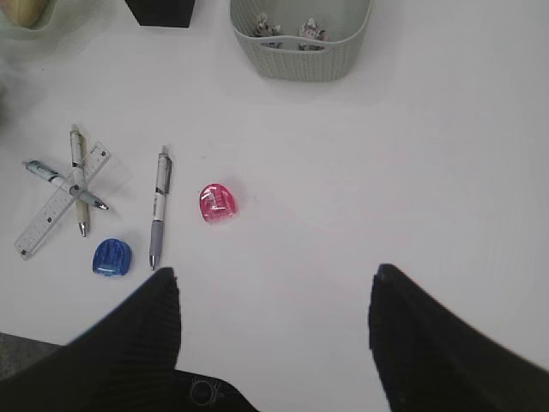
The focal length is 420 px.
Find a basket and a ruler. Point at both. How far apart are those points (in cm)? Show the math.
Basket: pixel (300, 53), depth ~ 44.8 cm
Ruler: pixel (60, 202), depth ~ 49.2 cm
Difference in the image plane ~ 31.9 cm
Depth difference = 49.2 - 44.8 = 4.4 cm
Distance = sqrt(difference in the image plane**2 + depth difference**2) = sqrt(31.9**2 + 4.4**2) = 32.2 cm
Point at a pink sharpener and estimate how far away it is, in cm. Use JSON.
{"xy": [216, 203], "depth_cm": 46.9}
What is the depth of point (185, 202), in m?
0.493
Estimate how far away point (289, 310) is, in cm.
44.0
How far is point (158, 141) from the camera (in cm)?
52.4
